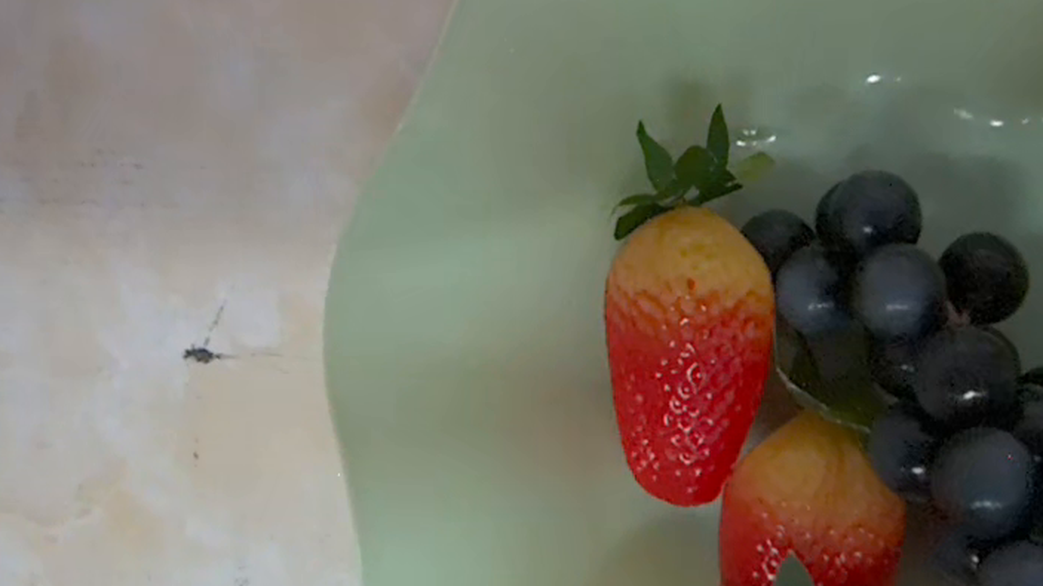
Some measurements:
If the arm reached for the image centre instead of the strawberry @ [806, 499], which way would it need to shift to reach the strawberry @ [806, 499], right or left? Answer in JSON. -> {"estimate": "right"}
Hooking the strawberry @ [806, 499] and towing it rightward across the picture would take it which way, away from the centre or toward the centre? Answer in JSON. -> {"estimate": "away from the centre"}
